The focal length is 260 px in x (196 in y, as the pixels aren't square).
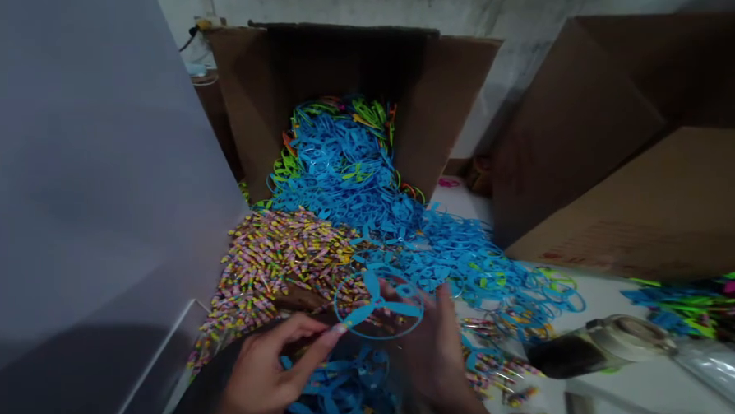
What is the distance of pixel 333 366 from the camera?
1.106ft

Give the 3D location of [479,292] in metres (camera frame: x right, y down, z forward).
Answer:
(0.242, 0.252, 0.575)

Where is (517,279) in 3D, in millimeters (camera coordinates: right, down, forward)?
(343, 229, 628)

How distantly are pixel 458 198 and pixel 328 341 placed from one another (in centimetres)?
93.7

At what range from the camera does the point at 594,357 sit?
39.9 cm

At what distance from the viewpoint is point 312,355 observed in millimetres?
202

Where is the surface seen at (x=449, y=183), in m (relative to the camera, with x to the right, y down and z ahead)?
(0.319, -0.116, 1.133)

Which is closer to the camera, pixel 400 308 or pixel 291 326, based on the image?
pixel 291 326

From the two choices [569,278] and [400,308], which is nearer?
[400,308]

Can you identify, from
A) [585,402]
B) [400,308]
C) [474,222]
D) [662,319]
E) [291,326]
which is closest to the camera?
[291,326]

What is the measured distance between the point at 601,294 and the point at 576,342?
1.132ft

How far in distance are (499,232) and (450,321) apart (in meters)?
0.646

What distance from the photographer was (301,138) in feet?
2.621

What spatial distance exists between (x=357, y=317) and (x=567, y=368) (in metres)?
0.426

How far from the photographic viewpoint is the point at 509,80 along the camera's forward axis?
3.221 feet

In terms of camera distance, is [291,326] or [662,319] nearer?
[291,326]

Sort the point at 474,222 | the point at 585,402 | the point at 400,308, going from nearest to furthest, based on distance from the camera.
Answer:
the point at 400,308
the point at 585,402
the point at 474,222

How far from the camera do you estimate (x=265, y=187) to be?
29.13 inches

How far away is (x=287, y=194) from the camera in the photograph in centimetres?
74.5

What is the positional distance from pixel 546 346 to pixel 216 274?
628 mm

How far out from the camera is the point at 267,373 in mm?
178

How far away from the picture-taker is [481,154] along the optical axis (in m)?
1.121

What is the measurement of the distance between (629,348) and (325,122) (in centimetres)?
88.8
